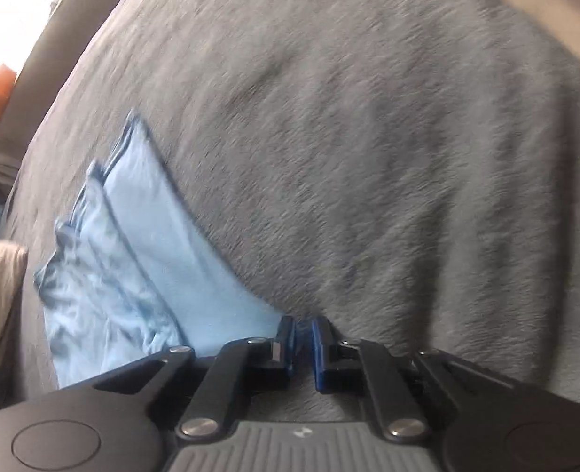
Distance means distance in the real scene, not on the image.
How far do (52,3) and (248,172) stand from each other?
89.32 inches

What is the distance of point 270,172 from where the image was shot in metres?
0.193

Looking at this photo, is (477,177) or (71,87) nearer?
(477,177)

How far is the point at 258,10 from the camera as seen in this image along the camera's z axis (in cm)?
24.9

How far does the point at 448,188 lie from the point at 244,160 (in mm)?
123

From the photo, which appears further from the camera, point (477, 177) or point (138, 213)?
point (138, 213)

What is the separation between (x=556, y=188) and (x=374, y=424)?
11.3 cm

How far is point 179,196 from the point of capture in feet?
0.791

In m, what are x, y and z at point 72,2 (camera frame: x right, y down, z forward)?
(-0.902, -0.959, 0.990)

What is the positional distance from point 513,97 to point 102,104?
494 mm

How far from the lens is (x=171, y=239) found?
0.736 feet

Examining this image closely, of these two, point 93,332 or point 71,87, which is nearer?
point 93,332

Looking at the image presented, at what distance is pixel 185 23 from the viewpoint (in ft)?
1.083

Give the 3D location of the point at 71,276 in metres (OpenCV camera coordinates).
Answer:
(-0.234, 0.041, 0.321)

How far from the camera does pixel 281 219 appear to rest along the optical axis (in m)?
0.180

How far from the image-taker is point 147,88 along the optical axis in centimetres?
33.5

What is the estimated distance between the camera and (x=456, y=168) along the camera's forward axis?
5.18 inches

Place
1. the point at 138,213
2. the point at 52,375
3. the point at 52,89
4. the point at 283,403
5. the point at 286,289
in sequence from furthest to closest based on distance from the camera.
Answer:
1. the point at 52,89
2. the point at 52,375
3. the point at 138,213
4. the point at 286,289
5. the point at 283,403

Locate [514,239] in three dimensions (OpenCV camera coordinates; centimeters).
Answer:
(8.4, 0.1, 11.2)

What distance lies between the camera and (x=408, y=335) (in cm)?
12.9

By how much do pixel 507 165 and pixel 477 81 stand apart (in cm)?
4.5

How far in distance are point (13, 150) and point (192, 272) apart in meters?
1.855

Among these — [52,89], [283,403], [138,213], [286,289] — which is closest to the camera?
[283,403]
